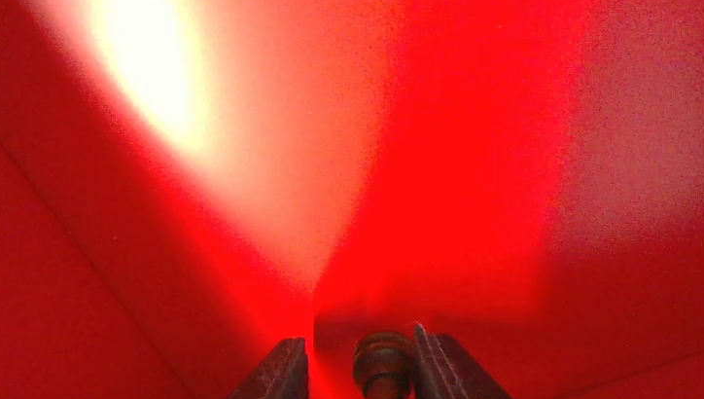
Which one is more in the foreground, the point at (x=434, y=93) or the point at (x=571, y=396)? Answer: The point at (x=434, y=93) is closest.
In this picture, how far from the camera is the point at (x=277, y=217)? Answer: 9 centimetres from the camera.
Guess how far the point at (x=700, y=247) is from the lens. Answer: It's about 9 centimetres away.
Depth of the point at (x=452, y=114) from the viewer? Answer: Maybe 9 centimetres.
